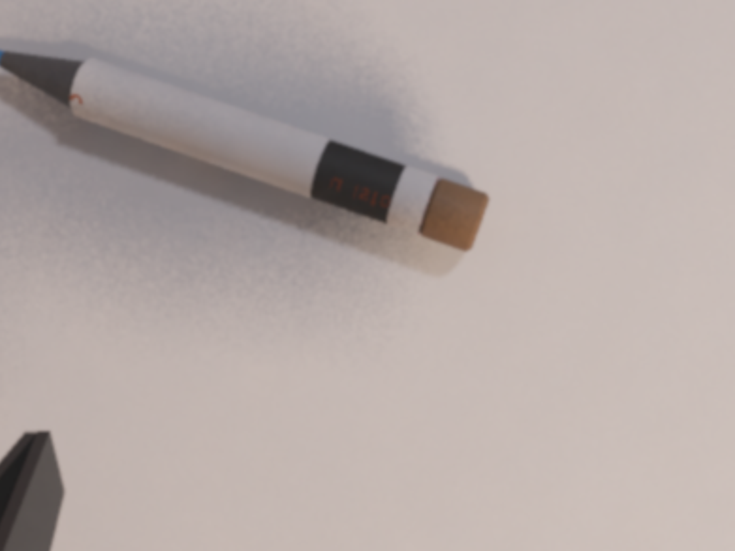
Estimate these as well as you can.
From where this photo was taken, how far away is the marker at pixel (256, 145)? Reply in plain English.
It's 21.5 cm away.
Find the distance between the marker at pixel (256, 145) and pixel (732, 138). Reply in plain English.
Around 10.2 cm, point to point.
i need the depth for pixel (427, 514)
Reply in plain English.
The camera is 22.0 cm from pixel (427, 514).
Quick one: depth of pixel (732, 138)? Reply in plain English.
22.0 cm or so.
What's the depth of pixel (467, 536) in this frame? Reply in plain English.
Estimated at 21.9 cm.
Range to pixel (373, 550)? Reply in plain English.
The camera is 22.1 cm from pixel (373, 550).
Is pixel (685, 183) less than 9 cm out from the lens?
no
